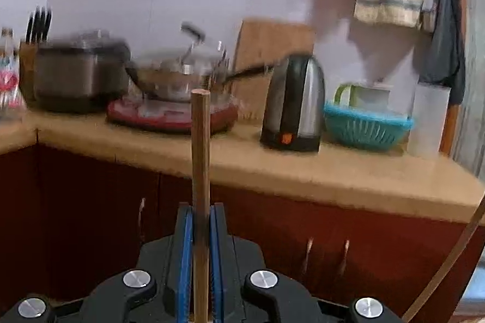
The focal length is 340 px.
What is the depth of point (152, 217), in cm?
70.7
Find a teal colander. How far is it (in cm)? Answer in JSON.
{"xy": [368, 123], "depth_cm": 78.5}
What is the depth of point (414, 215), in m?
0.515
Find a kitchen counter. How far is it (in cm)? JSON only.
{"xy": [310, 161], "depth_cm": 69.0}
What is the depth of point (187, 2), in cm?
118.3
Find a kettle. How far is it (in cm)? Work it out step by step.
Pixel: (297, 104)
Endpoints: (266, 97), (324, 105)
Size in the image = sqrt((324 - 266)^2 + (105 - 97)^2) = 59 px
True size: about 13.6 cm
Depth = focal length * true size / size in the image = 340 * 13.6 / 59 = 78.4 cm
